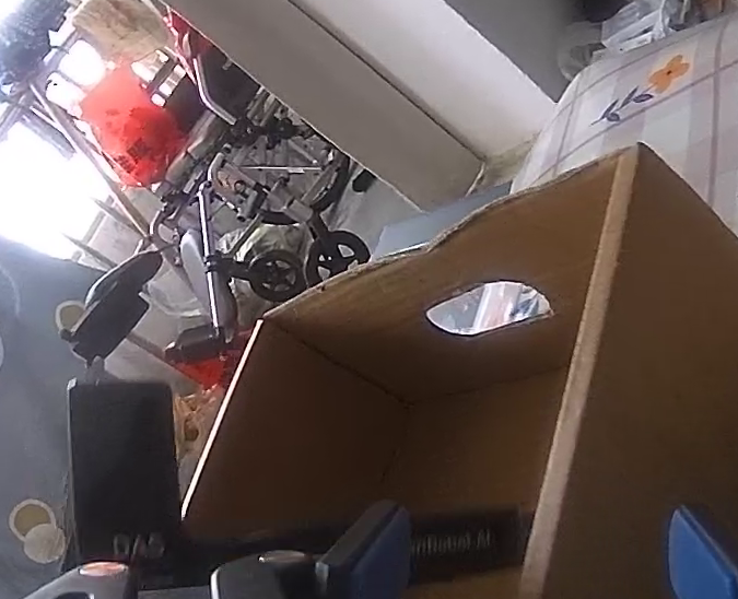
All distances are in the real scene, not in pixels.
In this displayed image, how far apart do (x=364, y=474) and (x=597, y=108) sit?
36.0 centimetres

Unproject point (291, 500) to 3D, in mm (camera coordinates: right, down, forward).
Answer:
(-46, 111, 447)

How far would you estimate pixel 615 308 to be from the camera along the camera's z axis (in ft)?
0.823

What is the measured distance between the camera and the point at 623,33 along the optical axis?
1678mm

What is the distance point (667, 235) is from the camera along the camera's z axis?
0.919 ft

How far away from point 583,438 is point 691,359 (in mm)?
69

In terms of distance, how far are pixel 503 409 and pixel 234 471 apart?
0.498ft

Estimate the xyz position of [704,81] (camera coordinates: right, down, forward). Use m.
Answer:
(0.231, -0.159, 0.527)

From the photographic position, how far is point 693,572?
4.00 inches

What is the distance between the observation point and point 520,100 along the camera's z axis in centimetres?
184.8

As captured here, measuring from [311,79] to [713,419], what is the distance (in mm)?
1778

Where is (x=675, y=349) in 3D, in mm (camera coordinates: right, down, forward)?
(104, 17, 265)

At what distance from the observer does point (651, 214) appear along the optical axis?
278 millimetres

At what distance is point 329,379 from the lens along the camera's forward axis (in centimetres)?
48.2

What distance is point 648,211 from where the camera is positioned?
277 millimetres

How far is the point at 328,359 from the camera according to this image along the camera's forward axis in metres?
0.487
